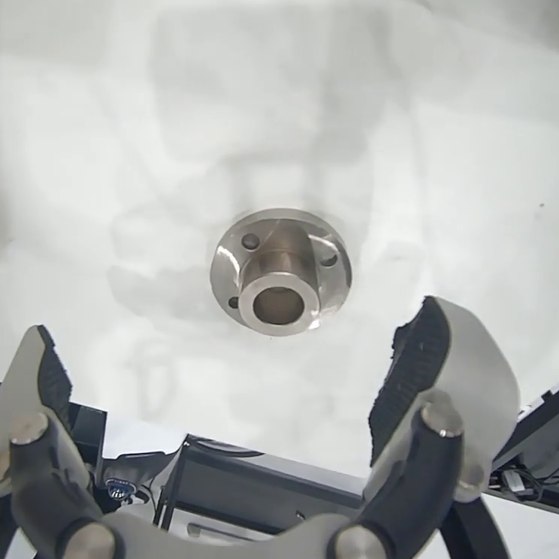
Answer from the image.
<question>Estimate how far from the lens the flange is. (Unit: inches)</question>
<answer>4.9 inches.</answer>
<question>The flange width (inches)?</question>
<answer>2.2 inches.</answer>
